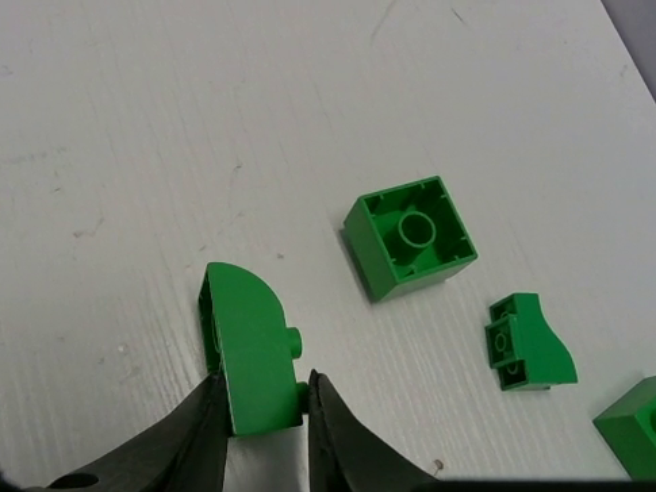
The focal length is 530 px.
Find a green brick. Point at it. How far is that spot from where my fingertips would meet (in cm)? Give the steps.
Where the fingertips would meet: at (268, 386), depth ≈ 14.9 cm
Green brick: at (406, 237), depth ≈ 18.1 cm
Forward = object depth − fingertip depth = 18.1 − 14.9 = 3.2 cm
Right of the fingertips ≈ 4.6 cm
Down from the fingertips ≈ -4.7 cm
Total distance = √(forward² + right² + down²) = √(3.2² + 4.6² + (-4.7)²) = 7.3 cm
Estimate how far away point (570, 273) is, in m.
0.206
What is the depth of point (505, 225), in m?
0.206
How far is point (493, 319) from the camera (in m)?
0.191
